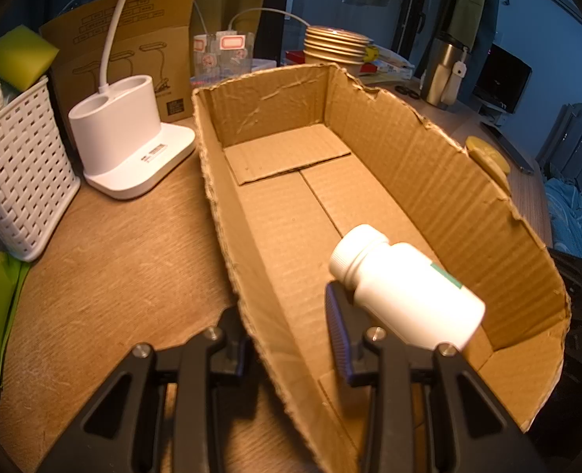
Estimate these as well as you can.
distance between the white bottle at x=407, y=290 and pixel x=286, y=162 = 0.139 m
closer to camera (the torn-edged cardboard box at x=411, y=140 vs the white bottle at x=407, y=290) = The white bottle
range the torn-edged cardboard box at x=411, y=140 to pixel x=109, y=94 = 0.246 m
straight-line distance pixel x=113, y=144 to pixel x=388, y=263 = 0.218 m
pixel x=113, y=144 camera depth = 0.151 m
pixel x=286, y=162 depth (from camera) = 0.190 m
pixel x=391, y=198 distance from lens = 0.173 m
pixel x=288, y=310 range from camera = 0.124 m
